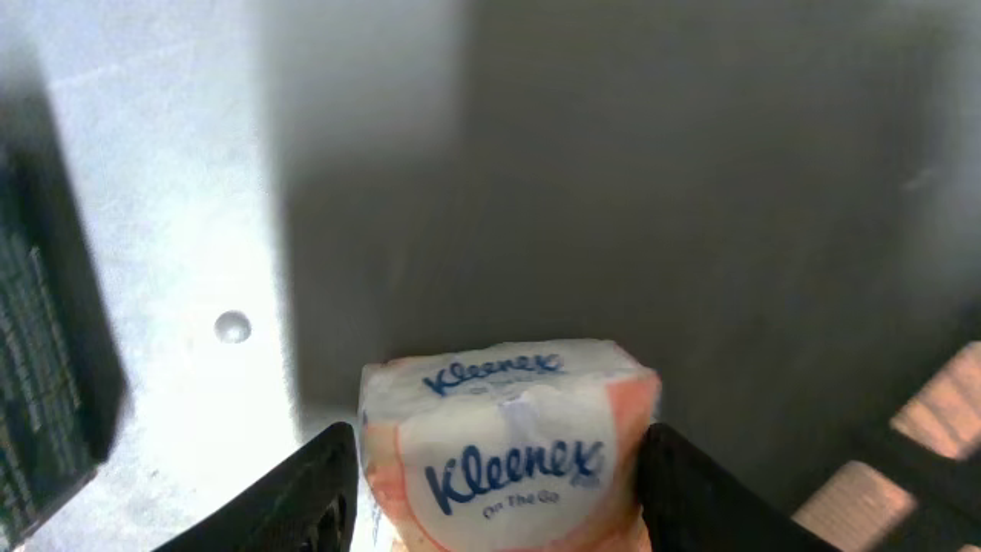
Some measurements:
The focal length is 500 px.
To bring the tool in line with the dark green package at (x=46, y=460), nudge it left.
